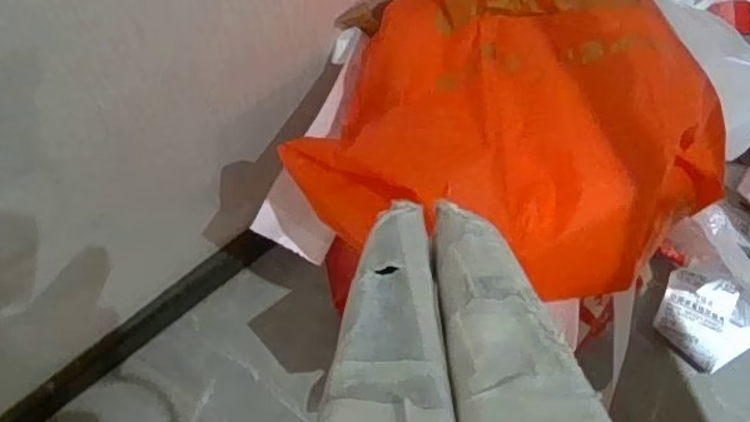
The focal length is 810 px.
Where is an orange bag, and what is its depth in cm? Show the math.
Location: (536, 114)
Edge pixels: (385, 10), (641, 262)
Apparent size = sqrt((641 - 385)**2 + (262 - 10)**2) = 359 px
True size ~ 19.5 cm
Depth = focal length * true size / apparent size = 810 * 19.5 / 359 = 44.0 cm
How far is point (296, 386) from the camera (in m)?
0.688
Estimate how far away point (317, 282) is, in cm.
72.1
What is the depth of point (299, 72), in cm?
50.8
